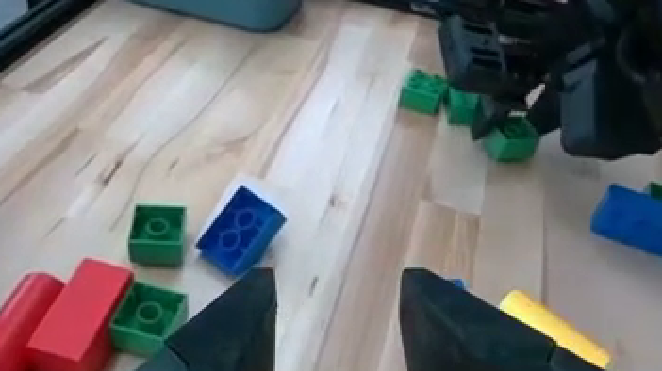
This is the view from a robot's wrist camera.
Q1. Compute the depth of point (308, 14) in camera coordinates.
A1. 650 mm.

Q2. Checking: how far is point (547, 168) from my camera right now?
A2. 504 mm.

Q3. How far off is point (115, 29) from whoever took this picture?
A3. 574 mm.

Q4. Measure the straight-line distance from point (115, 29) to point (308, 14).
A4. 200 mm.

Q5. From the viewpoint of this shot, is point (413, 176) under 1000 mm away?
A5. Yes.

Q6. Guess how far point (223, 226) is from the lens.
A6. 377 mm.

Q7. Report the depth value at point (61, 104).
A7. 472 mm.

